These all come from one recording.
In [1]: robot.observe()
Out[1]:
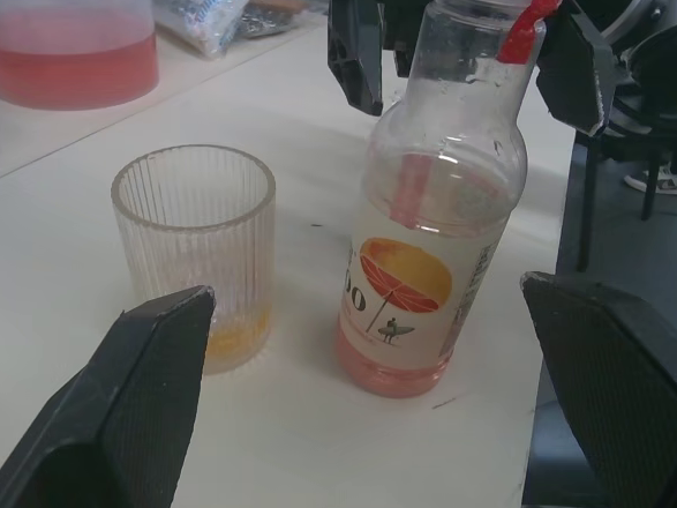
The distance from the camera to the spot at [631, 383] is 2.7 in.
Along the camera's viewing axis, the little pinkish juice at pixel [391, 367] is 8.3 in out.
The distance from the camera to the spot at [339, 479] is 7.5 in.
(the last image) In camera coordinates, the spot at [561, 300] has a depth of 3.4 in.
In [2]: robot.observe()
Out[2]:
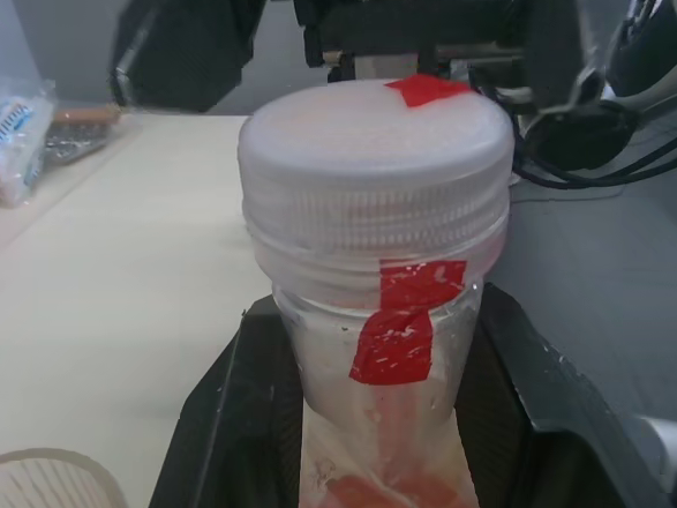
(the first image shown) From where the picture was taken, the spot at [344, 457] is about 7.8 in away.
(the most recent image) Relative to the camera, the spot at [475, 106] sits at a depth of 2.4 in.
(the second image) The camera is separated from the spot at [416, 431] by 2.9 in.
